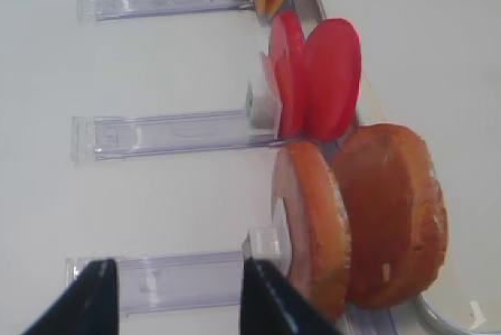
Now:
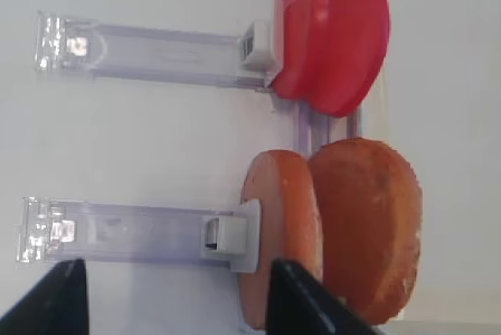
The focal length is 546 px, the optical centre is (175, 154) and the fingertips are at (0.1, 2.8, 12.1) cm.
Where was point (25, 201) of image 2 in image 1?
[69, 262]
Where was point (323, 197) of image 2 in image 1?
[344, 186]
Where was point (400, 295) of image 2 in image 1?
[437, 233]
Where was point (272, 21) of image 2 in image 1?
[264, 75]
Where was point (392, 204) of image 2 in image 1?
[398, 152]
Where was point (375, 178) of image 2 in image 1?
[379, 144]
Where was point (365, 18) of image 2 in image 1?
[338, 42]
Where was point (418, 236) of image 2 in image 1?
[434, 176]
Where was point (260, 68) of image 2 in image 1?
[267, 124]
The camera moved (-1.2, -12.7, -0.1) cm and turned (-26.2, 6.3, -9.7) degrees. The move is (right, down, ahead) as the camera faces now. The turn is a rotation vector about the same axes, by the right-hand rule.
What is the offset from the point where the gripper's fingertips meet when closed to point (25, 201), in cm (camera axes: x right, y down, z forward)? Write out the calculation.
Same point in image 1: (69, 262)
Lens distortion: small
Without the rotation = (69, 262) rotated by (26.2, -6.3, 9.7) degrees = (5, -18)
Shift in y = -18 - 201 = -219 px
Pixels from centre = -18 - 154 = -172 px
Depth = (focal length × move down - pixels from centre × move ahead) / shift = (546 × (-12.7) - (-172) × (-0.1)) / (-219) = (-6934.2 - 17.2) / (-219) = -6951.4 / (-219) = 31.7 cm
Right of the camera = (x - centre x) × depth / focal length = (25 - 175) × 31.7 / 546 = -8.7 cm
Down from the camera = (y - centre y) × depth / focal length = (201 - 154) × 31.7 / 546 = 2.7 cm
From the fingertips = (right, down, depth) - fingertips = (-8.7, 2.7, 31.7) - (0.1, 2.8, 12.1) = (-8.8, -0.1, 19.6) cm
Is that point where the fingertips would close? no
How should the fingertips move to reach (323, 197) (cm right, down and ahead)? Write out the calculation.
Same point in image 1: (344, 186)
Lens distortion: small
Without the rotation = (344, 186) rotated by (26.2, -6.3, 9.7) degrees = (303, -47)
Shift in y = -47 - 197 = -244 px
Pixels from centre = -47 - 154 = -201 px
Depth = (focal length × move down - pixels from centre × move ahead) / shift = (546 × (-12.7) - (-201) × (-0.1)) / (-244) = (-6934.2 - 20.1) / (-244) = -6954.3 / (-244) = 28.5 cm
Right of the camera = (x - centre x) × depth / focal length = (323 - 175) × 28.5 / 546 = 7.7 cm
Down from the camera = (y - centre y) × depth / focal length = (197 - 154) × 28.5 / 546 = 2.2 cm
From the fingertips = (right, down, depth) - fingertips = (7.7, 2.2, 28.5) - (0.1, 2.8, 12.1) = (7.6, -0.6, 16.4) cm
Is that point where the fingertips would close? no
